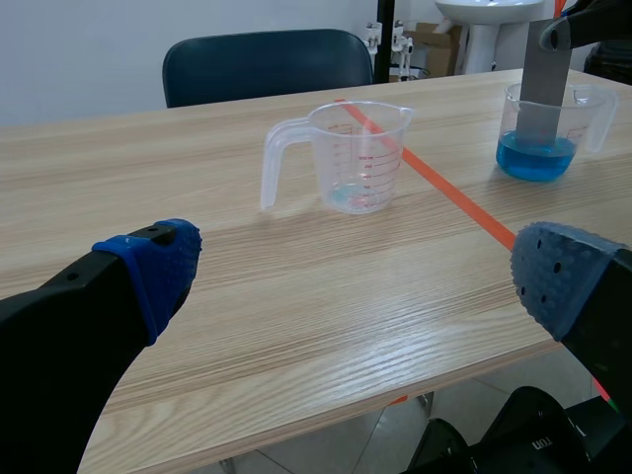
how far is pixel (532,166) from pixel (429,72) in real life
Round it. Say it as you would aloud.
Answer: one hundred eighty-four centimetres
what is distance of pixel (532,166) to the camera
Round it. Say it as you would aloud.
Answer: forty-one centimetres
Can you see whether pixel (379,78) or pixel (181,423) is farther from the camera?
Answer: pixel (379,78)
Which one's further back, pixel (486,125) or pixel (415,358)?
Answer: pixel (486,125)
